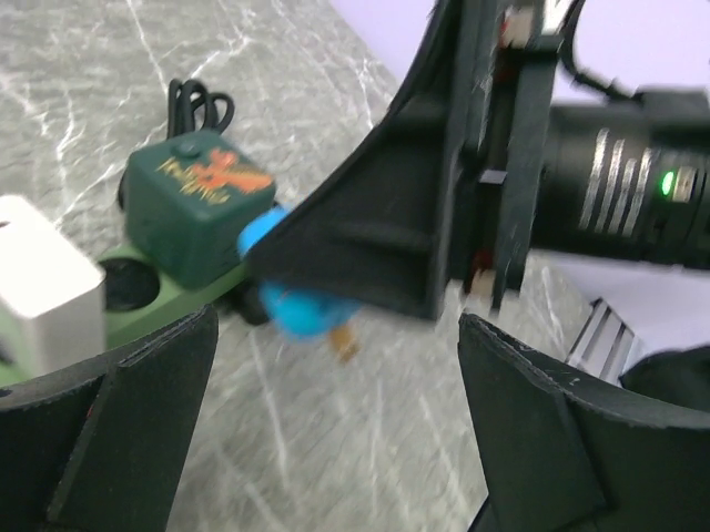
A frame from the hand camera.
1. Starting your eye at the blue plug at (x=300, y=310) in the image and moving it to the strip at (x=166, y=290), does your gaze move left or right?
left
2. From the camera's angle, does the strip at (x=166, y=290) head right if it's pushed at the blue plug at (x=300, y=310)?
yes
